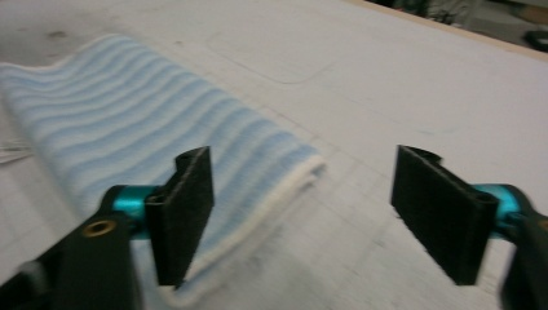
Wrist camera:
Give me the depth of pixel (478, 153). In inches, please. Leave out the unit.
8.3
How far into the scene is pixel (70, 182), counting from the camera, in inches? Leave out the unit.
7.4
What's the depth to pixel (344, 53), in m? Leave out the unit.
0.313
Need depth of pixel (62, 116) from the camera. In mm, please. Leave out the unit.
229
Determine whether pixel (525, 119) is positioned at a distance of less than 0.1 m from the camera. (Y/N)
N.
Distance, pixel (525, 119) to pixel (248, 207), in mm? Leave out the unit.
247
